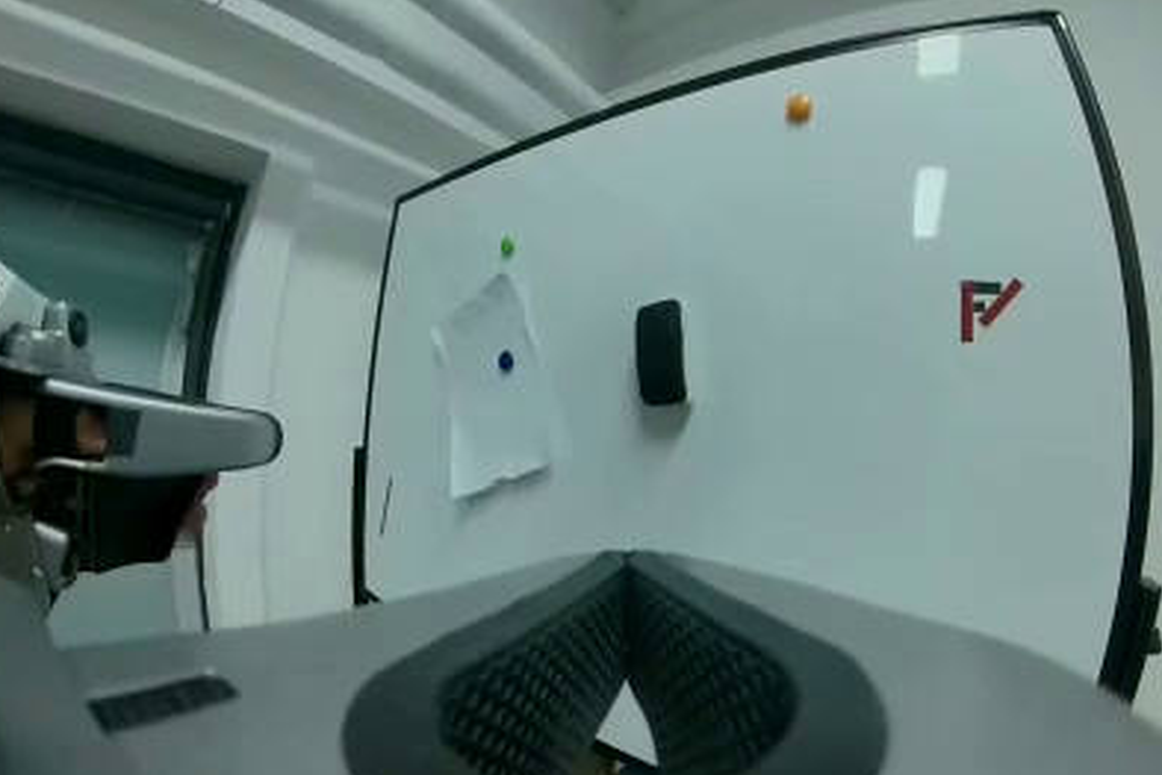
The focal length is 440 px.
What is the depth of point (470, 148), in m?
1.283
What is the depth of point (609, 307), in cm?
56.9
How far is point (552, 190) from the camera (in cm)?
66.5
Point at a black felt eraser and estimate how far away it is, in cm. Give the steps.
Pixel: (662, 322)
Edge pixels: (657, 305), (662, 405)
Apparent span = sqrt((662 - 657)^2 + (405 - 305)^2) = 100 px
Actual span ≈ 10.9 cm
Distance from the camera = focal length * actual span / apparent span = 440 * 10.9 / 100 = 48.0 cm
